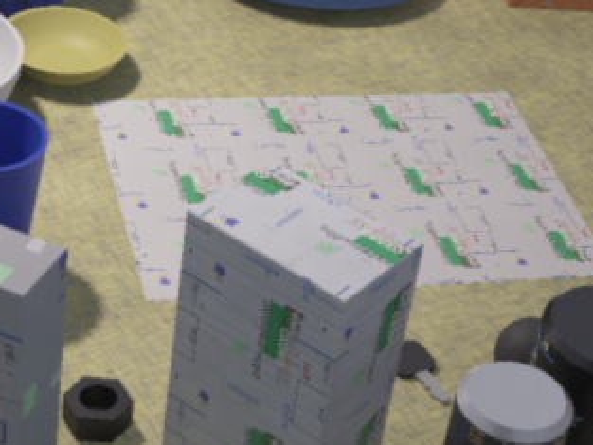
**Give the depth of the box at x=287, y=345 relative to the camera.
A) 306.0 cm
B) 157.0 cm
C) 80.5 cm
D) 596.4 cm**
C)

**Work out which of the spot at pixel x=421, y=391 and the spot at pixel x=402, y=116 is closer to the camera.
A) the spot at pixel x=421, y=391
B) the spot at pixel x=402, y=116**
A)

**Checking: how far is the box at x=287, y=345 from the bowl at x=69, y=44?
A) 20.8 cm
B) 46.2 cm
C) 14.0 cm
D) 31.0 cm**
B)

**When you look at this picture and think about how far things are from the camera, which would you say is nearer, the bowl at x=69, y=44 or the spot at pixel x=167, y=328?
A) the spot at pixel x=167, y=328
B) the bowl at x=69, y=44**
A)

